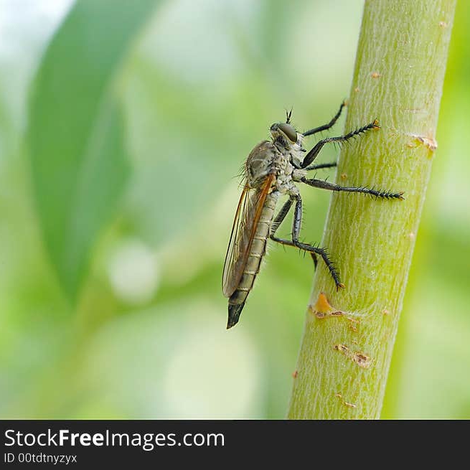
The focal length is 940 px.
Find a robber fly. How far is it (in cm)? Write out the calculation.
Pixel: (261, 205)
Opposite edges: (227, 328), (343, 102)
Span in pixels = sqrt((343 - 227)**2 + (328 - 102)**2) = 254 px
Physical span ~ 2.4 cm
Distance = focal length * physical span / span in pixels = 940 * 2.4 / 254 = 8.9 cm
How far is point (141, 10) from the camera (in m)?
0.077
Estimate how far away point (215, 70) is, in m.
0.101
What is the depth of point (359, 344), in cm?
6.0
